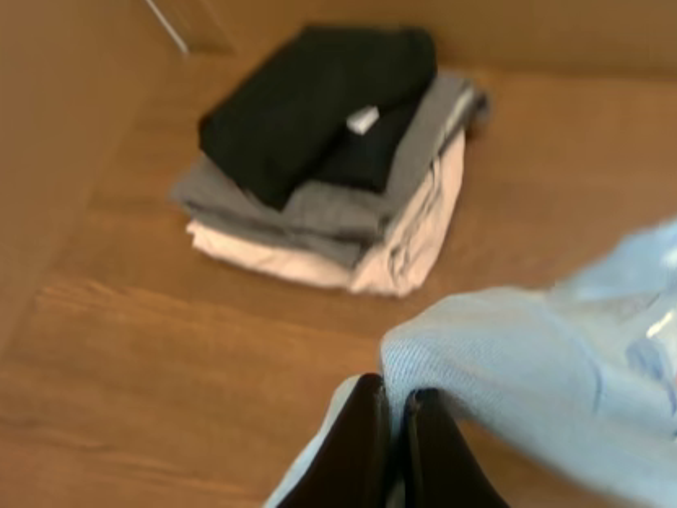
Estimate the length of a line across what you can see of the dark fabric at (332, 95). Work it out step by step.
True span ≈ 23.7 cm
Endpoints: (237, 184), (405, 29)
Span in the image = √((405 - 237)² + (184 - 29)²) = 229 px
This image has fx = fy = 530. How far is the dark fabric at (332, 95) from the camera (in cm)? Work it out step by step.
Depth = focal length × true span / span in the image = 530 × 23.7 / 229 = 54.9 cm
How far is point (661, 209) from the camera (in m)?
0.554
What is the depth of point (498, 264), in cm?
55.9
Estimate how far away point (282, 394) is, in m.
0.536
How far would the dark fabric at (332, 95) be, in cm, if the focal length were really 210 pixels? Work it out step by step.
Depth = focal length × true span / span in the image = 210 × 23.7 / 229 = 21.7 cm
